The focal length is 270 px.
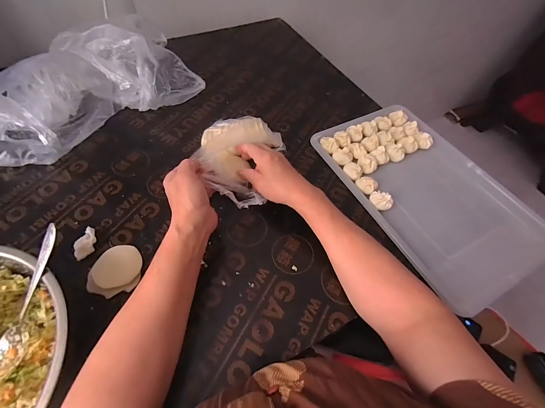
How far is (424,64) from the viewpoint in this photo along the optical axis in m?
1.613

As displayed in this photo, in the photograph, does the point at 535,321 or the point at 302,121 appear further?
the point at 535,321

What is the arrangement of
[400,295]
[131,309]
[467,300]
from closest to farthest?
[131,309] < [400,295] < [467,300]

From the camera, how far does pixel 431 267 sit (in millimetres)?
386

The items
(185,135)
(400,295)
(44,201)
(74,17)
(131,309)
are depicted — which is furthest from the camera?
(74,17)

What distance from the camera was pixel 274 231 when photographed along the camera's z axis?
414 millimetres

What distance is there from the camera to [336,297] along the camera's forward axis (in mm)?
366

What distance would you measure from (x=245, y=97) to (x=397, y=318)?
1.666 ft

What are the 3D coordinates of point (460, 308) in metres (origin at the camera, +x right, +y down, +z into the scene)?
(0.244, 0.136, 0.345)

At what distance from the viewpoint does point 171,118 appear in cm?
53.6

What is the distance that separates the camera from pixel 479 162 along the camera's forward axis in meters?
1.706

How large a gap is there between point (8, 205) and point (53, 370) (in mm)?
312

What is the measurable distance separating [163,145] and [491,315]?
0.864 m

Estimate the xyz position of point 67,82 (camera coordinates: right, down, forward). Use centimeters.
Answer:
(-37.6, -22.4, 48.7)

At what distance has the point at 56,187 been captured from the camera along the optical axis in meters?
0.434

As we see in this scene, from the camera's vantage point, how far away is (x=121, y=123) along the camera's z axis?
51.7cm

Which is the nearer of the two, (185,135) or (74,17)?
(185,135)

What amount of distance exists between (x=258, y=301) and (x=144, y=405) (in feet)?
0.531

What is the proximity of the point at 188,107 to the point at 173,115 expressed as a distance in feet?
0.116

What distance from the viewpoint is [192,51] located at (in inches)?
25.28

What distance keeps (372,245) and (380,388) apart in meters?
0.161

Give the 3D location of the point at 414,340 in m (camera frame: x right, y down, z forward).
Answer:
(0.146, 0.140, 0.274)

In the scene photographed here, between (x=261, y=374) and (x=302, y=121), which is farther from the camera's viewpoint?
(x=302, y=121)
